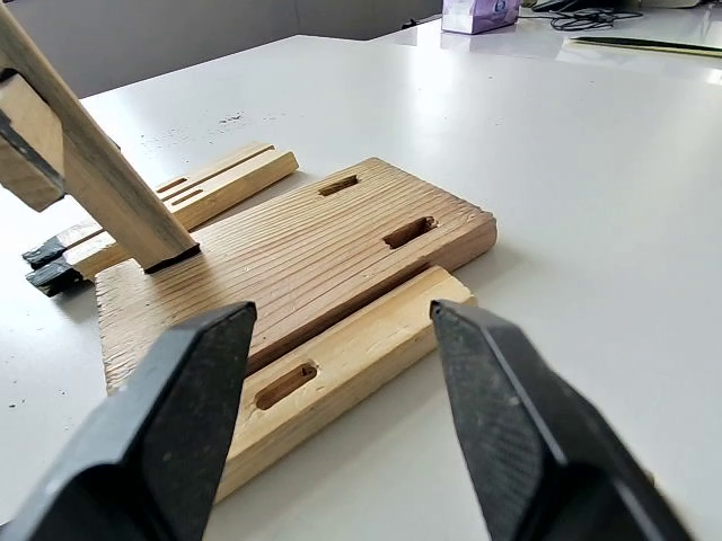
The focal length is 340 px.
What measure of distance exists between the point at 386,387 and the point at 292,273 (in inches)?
3.07

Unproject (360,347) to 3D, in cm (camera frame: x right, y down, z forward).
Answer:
(0.2, 2.5, 15.1)

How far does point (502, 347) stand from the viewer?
0.067m

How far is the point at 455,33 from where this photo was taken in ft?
2.216

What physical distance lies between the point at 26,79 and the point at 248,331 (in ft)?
0.520

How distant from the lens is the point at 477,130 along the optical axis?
345mm

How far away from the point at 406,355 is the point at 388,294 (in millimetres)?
32

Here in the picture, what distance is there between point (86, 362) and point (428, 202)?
0.228 m

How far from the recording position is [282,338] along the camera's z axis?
0.504ft

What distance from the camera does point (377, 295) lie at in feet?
0.572

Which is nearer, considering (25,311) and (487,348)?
(487,348)

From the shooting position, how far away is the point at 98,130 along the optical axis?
0.172 meters

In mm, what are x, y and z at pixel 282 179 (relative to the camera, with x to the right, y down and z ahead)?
(-70, -106, 330)

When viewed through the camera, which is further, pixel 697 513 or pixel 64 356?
pixel 64 356

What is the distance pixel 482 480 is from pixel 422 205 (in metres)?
0.176

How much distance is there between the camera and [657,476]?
12.7 centimetres

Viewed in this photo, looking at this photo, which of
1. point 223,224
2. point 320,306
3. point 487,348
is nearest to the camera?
point 487,348

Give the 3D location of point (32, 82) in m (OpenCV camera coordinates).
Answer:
(-0.141, -0.090, 0.145)

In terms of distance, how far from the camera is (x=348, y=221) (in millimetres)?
217

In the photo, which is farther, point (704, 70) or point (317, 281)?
point (704, 70)

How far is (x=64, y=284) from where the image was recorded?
245mm

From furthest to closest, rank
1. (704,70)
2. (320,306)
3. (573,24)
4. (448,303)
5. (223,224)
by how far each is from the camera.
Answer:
(573,24)
(704,70)
(223,224)
(320,306)
(448,303)

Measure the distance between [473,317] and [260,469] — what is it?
0.350ft
